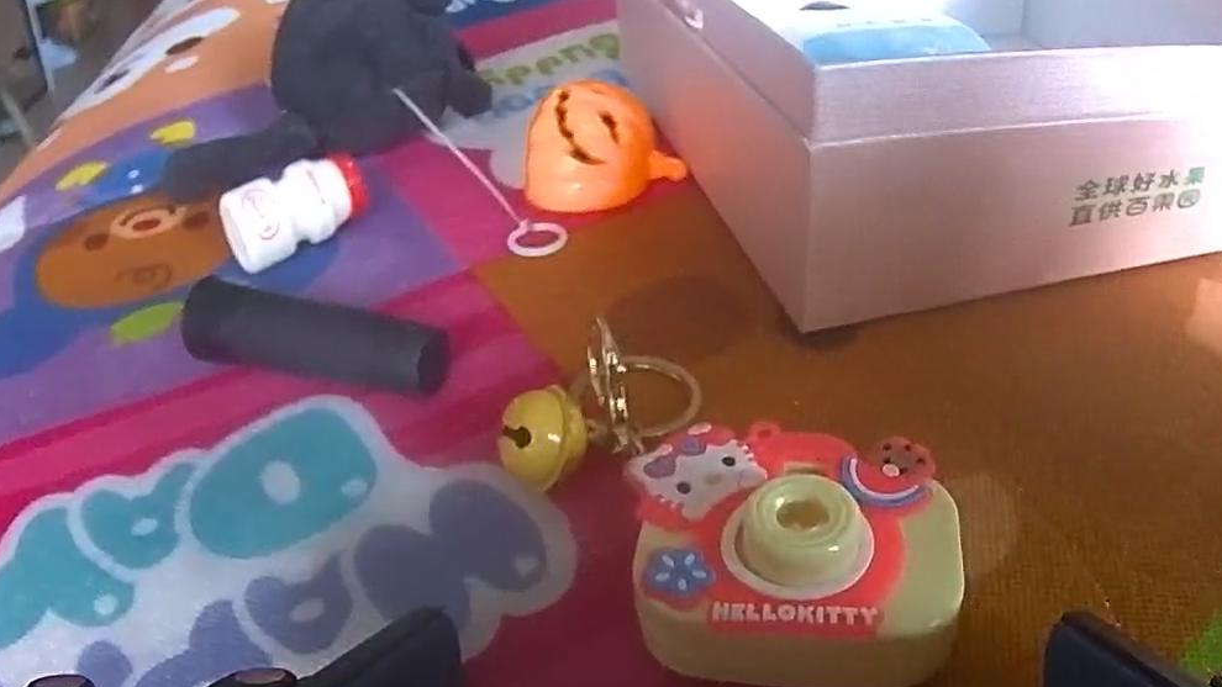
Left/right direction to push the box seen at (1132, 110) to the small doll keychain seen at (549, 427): left.
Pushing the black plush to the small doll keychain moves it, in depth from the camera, closer
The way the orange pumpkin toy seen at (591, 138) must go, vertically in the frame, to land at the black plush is up.
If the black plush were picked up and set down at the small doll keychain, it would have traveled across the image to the right.
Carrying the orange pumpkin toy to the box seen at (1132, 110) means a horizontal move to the right in the frame.
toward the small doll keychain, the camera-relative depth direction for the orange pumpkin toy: closer
